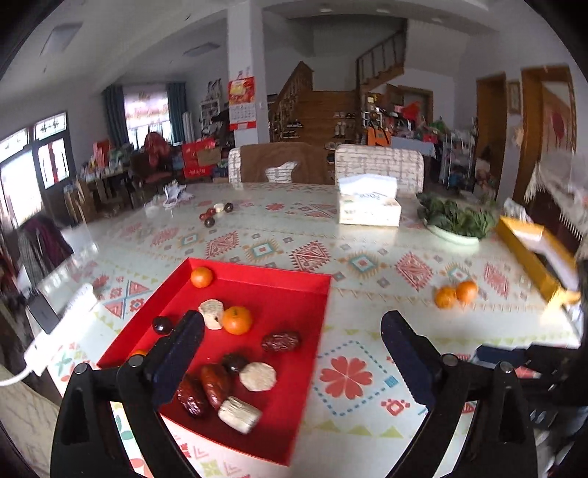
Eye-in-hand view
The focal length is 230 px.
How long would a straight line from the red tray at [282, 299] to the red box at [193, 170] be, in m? 2.805
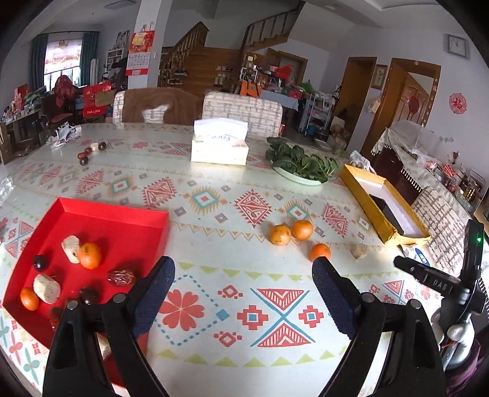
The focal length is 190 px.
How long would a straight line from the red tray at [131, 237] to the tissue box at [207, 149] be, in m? 0.270
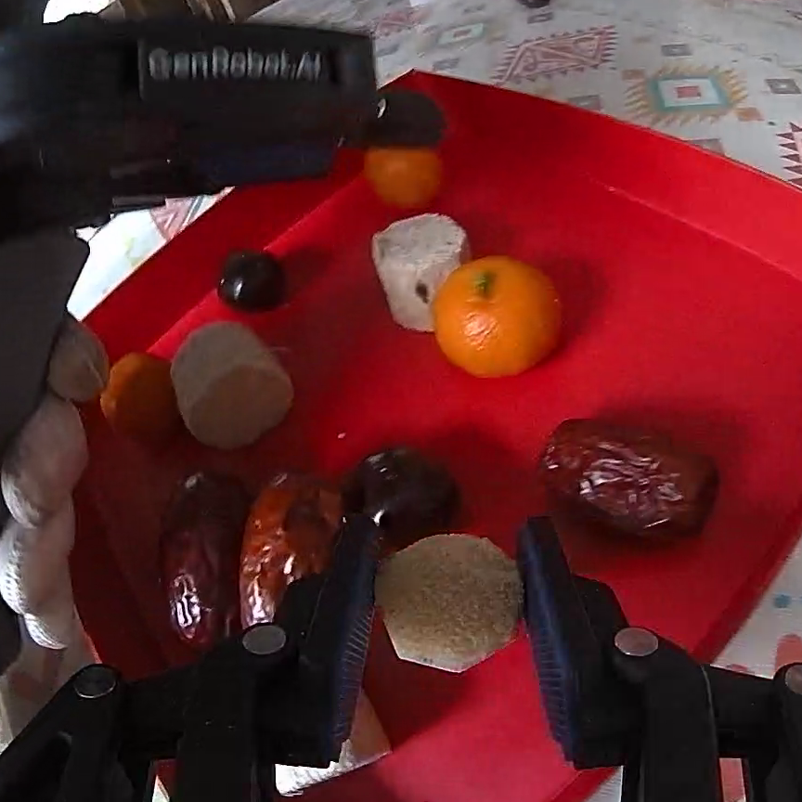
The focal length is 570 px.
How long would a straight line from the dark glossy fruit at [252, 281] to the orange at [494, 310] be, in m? 0.103
